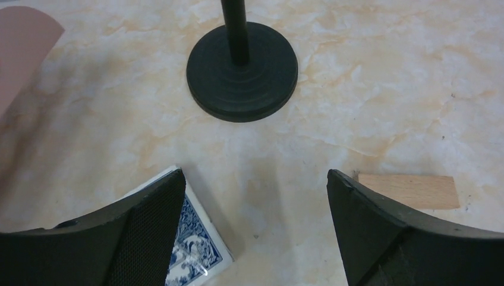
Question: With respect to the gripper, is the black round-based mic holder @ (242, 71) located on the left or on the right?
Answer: left

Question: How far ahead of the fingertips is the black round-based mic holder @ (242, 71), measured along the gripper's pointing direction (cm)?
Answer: 12.4 cm

